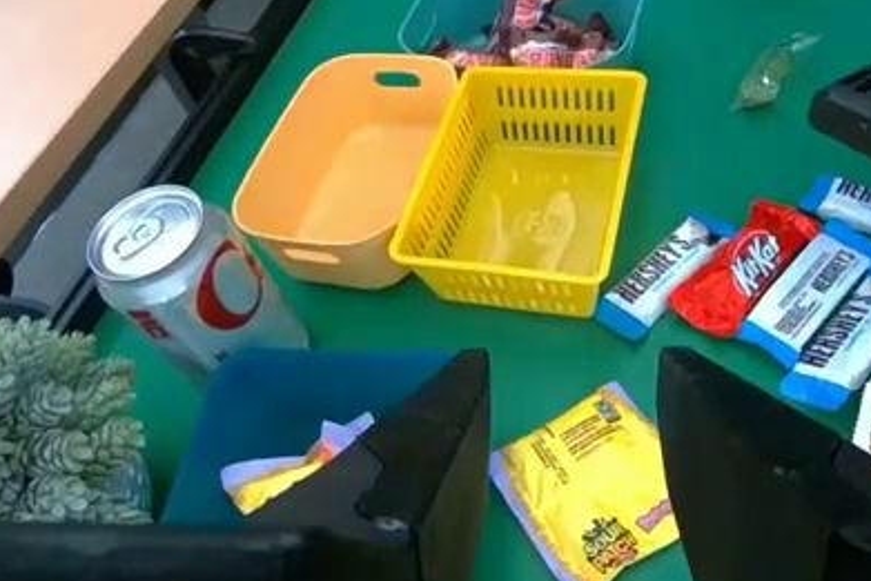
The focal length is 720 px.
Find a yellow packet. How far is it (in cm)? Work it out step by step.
Position in the image: (580, 484)
Edges: (552, 421), (640, 557)
Apparent span = √((640 − 552)² + (557 − 421)²) = 162 px
Actual span ≈ 7.2 cm
Distance = focal length × actual span / apparent span = 720 × 7.2 / 162 = 32.0 cm
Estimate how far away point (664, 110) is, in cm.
47.9
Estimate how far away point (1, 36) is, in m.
0.661
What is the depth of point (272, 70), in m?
0.587
